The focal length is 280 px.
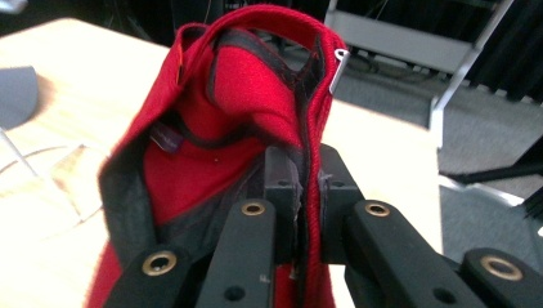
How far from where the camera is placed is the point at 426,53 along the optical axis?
149.3cm

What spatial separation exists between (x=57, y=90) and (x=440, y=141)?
1539mm

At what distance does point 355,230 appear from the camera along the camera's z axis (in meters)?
0.069

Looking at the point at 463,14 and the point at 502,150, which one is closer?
the point at 502,150

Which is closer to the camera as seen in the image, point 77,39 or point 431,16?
point 77,39

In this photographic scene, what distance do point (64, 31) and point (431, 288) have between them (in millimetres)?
748

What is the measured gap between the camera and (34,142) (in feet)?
1.159

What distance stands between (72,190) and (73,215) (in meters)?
0.036

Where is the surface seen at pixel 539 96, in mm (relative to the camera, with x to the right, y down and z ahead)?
(1725, -373, 1790)

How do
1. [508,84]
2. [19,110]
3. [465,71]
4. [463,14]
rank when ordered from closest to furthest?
1. [19,110]
2. [465,71]
3. [463,14]
4. [508,84]

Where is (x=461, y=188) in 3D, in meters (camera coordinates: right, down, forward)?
(0.832, 0.152, 1.220)

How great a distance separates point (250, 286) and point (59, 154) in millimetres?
393

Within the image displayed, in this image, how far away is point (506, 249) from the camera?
1031 mm

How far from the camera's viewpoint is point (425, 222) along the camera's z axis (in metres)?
0.334

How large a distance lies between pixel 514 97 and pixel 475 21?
0.606m

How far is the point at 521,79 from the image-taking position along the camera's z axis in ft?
5.778

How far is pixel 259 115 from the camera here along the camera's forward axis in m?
0.109

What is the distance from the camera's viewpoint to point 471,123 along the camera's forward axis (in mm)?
1606

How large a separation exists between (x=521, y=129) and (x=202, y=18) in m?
1.942

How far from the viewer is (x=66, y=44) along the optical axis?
53.7cm

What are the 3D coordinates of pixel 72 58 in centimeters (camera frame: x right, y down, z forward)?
(-36.2, -17.4, 50.4)

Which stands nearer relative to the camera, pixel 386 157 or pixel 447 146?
pixel 386 157

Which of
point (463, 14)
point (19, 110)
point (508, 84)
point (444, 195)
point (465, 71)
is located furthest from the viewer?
point (508, 84)
